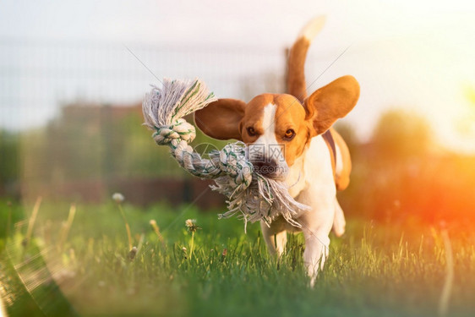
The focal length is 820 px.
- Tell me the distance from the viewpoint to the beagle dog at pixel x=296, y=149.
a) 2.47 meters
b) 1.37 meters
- b) 1.37 meters
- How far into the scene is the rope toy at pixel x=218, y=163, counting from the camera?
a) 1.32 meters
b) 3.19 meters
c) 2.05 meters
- a) 1.32 meters
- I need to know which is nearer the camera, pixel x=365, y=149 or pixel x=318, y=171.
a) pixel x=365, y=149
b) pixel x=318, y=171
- b) pixel x=318, y=171
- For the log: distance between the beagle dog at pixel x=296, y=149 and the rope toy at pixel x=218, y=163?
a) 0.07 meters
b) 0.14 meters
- b) 0.14 meters
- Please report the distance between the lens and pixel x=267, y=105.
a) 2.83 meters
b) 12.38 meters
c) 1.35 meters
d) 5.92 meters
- c) 1.35 meters
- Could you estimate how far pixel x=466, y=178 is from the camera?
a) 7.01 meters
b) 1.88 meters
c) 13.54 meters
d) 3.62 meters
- b) 1.88 meters
